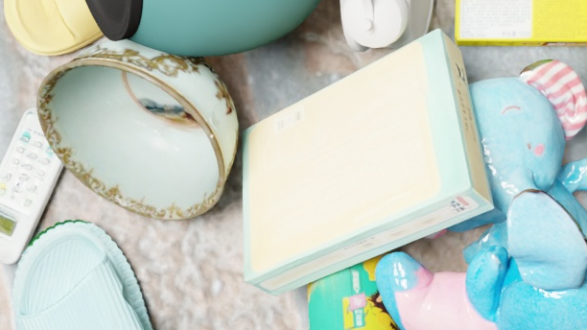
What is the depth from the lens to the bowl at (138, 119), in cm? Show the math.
Edges: (41, 129), (240, 129)
True span across the view ≈ 16.0 cm
Apparent span = 240 − 41 = 199 px
Focal length ≈ 880 px
Depth = focal length × true span ÷ apparent span = 880 × 16.0 ÷ 199 = 70.8 cm
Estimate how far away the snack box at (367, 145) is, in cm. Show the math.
Edges: (243, 212), (475, 120)
True span across the view ≈ 18.8 cm
Apparent span = √((475 − 243)² + (212 − 120)²) = 250 px
Depth = focal length × true span ÷ apparent span = 880 × 18.8 ÷ 250 = 66.2 cm
